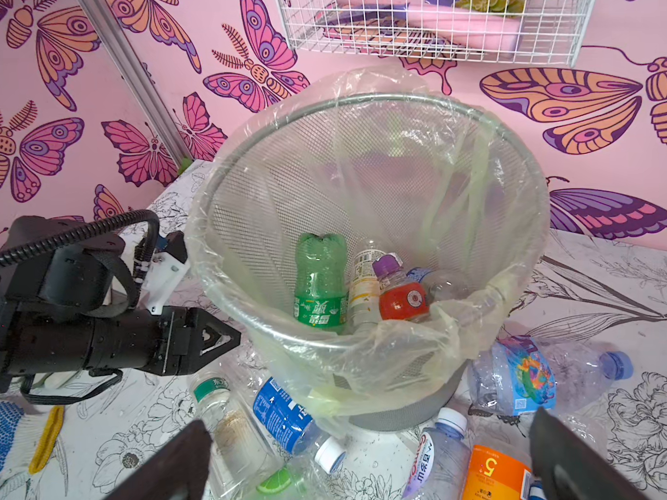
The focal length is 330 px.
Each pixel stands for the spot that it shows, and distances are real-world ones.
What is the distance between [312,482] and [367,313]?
0.181 metres

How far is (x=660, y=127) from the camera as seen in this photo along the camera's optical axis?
377 millimetres

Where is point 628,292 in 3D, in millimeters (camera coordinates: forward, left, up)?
(440, -436, -59)

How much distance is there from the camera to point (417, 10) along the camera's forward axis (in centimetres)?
28.8

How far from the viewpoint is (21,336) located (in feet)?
0.925

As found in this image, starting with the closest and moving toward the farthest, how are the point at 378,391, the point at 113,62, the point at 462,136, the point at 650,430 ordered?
the point at 378,391, the point at 462,136, the point at 650,430, the point at 113,62

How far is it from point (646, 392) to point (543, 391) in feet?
0.504

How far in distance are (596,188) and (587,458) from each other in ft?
1.776

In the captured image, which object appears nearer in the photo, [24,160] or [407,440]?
[407,440]

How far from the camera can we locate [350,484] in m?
0.379

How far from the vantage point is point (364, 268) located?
42.2 cm

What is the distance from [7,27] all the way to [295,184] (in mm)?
575

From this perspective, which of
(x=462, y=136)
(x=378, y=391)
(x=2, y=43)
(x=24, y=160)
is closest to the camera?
(x=378, y=391)

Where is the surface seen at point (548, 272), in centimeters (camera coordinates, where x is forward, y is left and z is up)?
(48.8, -34.1, -3.3)

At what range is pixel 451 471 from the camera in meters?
0.326

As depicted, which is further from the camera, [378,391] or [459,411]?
[459,411]

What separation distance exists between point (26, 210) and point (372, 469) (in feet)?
2.335

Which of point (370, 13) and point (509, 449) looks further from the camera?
point (509, 449)

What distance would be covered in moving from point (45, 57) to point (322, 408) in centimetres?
75.2

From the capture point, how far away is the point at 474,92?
0.462 meters

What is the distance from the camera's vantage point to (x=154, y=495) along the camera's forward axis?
7.8cm

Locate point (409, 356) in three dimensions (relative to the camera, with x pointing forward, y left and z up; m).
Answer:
(0.164, -0.039, -0.050)

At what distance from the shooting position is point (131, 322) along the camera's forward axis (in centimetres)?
34.8
